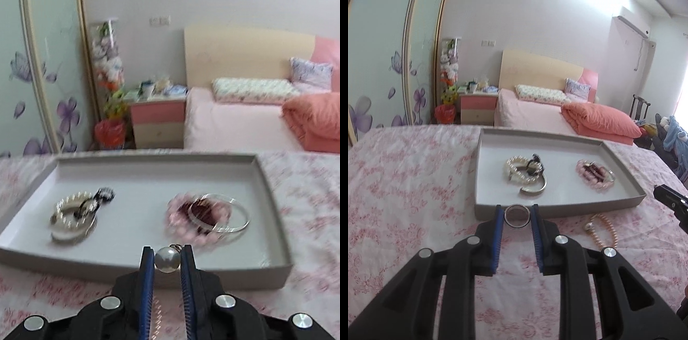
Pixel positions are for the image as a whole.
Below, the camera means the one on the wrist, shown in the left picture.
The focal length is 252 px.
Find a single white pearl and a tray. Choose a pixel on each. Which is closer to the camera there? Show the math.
Single white pearl: pixel (167, 259), depth ≈ 12.8 cm
Tray: pixel (70, 269), depth ≈ 22.0 cm
Comparison: 12.8 < 22.0
Closer to the camera: single white pearl
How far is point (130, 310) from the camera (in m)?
0.07
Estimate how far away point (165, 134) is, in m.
2.04
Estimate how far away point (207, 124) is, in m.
1.38
